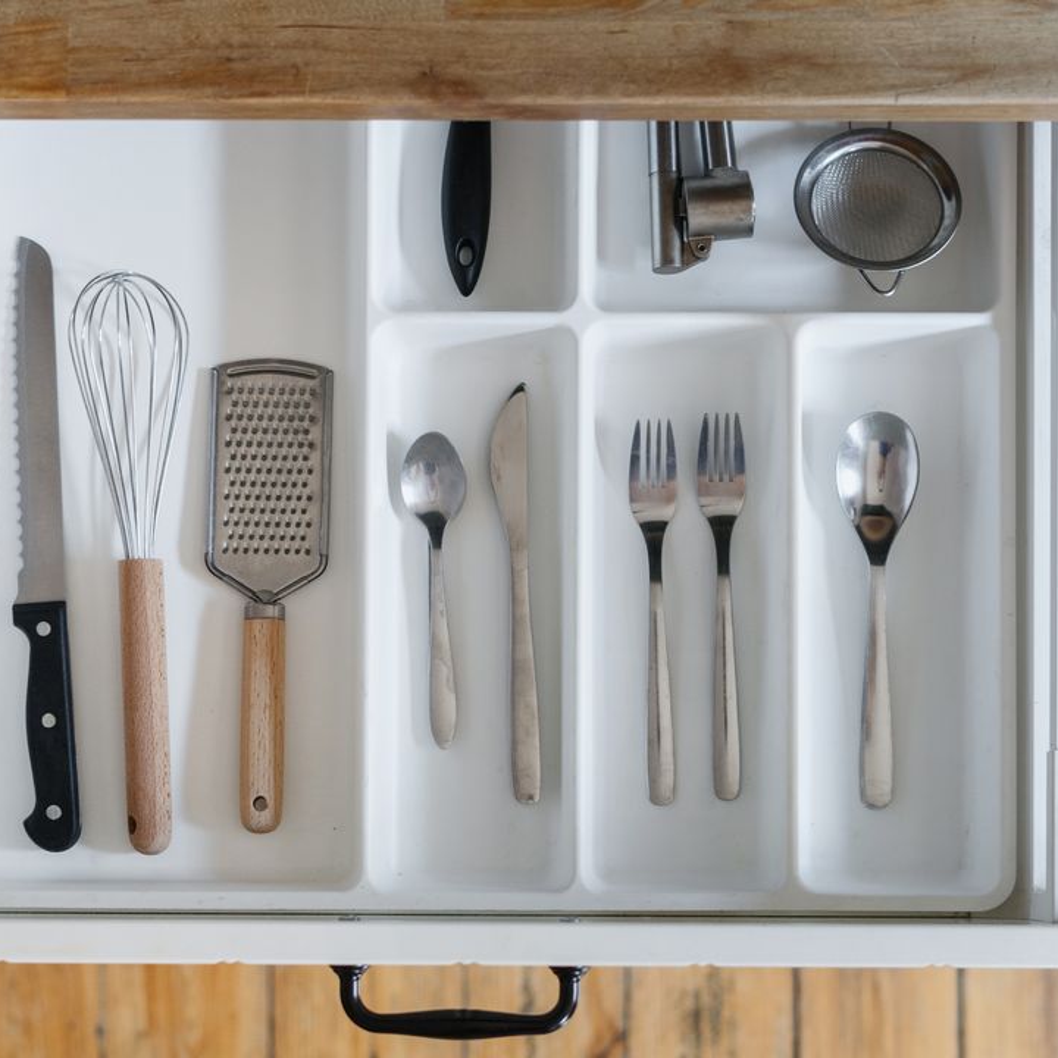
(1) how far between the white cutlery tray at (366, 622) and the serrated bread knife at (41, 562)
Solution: About 15.9 cm.
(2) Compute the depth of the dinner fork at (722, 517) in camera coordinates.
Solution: About 86.5 cm.
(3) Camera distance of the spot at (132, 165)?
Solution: About 88.5 cm.
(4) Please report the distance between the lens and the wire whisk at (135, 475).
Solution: About 86.6 cm.
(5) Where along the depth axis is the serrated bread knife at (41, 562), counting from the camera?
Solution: About 85.2 cm.
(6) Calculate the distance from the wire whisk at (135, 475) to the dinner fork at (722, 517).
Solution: About 28.6 cm.
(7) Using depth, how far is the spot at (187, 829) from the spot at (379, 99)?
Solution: About 36.2 cm.
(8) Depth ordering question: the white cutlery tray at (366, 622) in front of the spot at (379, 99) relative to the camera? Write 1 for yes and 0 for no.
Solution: 0
